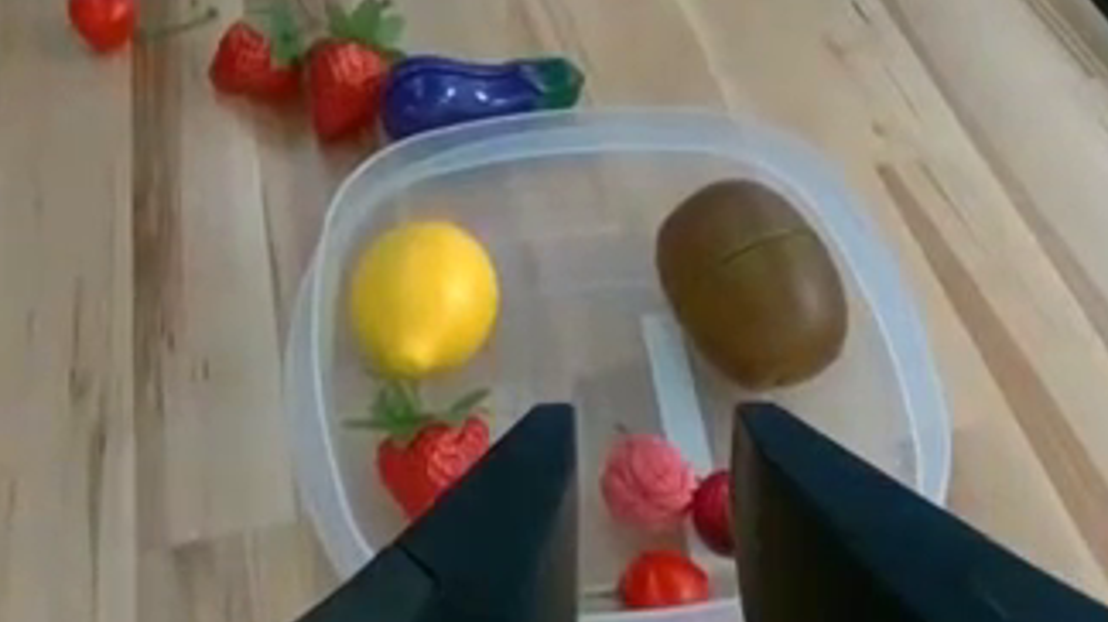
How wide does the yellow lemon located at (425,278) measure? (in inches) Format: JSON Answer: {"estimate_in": 1.7}
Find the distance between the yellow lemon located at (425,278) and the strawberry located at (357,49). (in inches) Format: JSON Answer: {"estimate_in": 4.5}
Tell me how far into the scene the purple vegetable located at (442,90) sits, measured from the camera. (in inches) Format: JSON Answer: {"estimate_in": 15.4}
